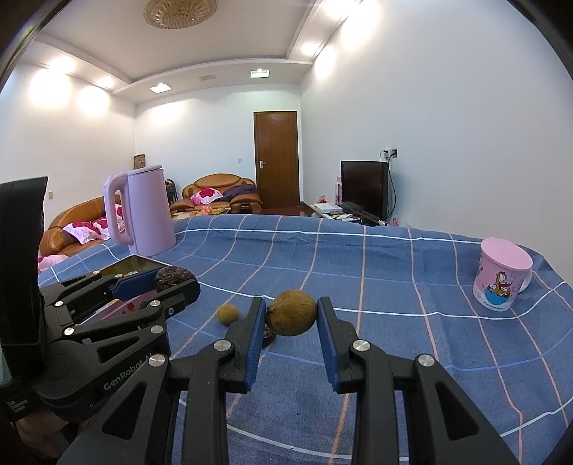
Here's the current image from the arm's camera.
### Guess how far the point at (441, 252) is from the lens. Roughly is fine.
13 inches

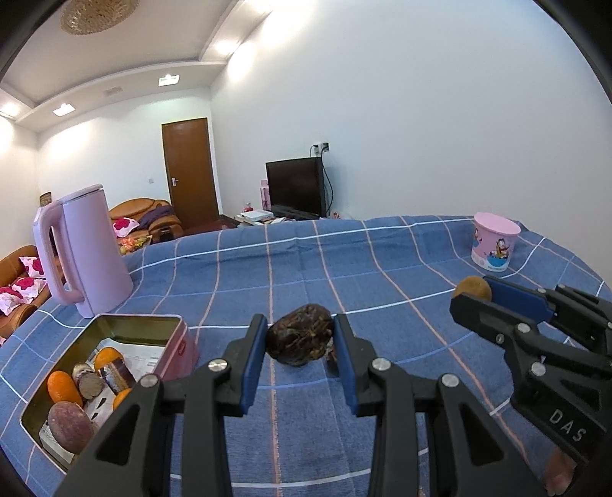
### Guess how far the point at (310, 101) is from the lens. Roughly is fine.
60 inches

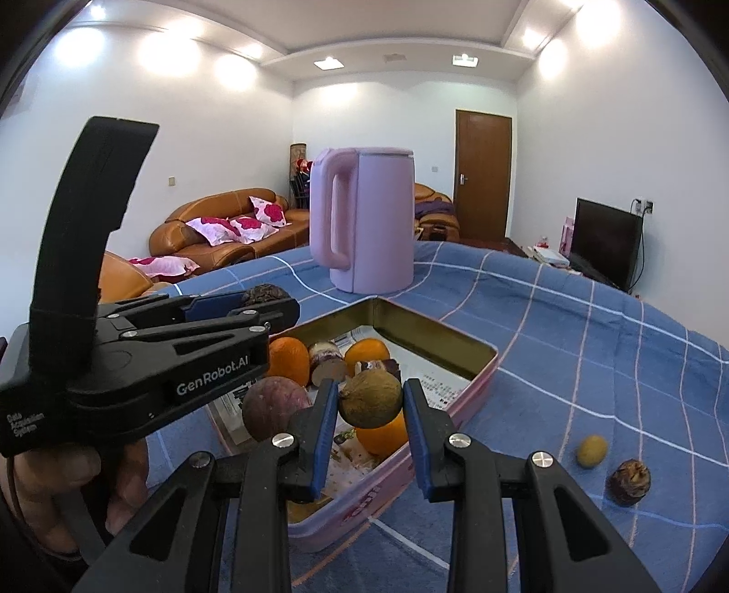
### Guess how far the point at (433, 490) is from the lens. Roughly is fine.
2 inches

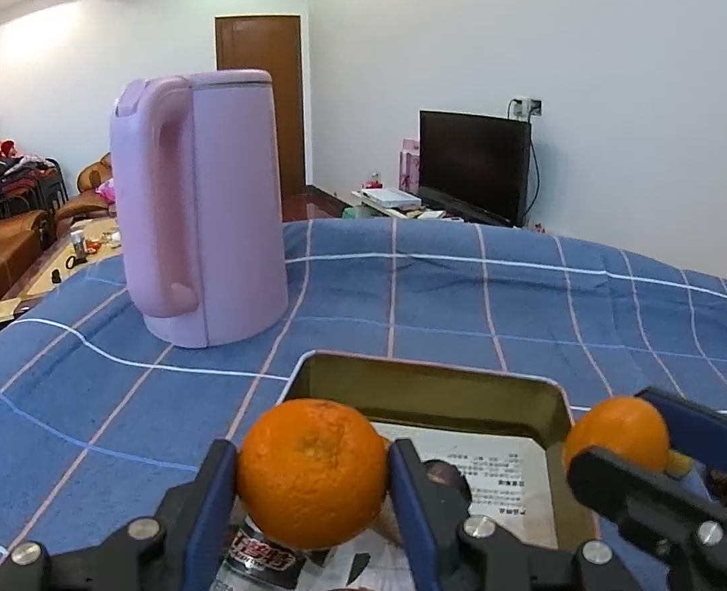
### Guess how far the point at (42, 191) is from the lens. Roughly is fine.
106 inches

